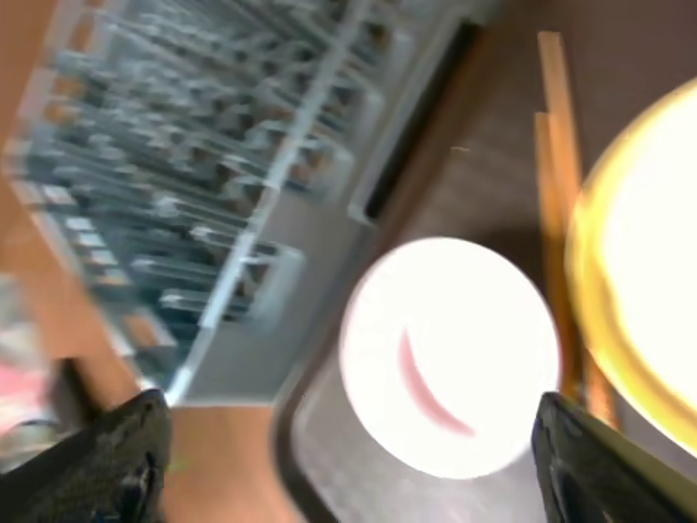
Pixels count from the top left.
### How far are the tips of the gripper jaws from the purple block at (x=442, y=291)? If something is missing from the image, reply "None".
None

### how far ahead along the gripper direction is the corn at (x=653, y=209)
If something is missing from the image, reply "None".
None

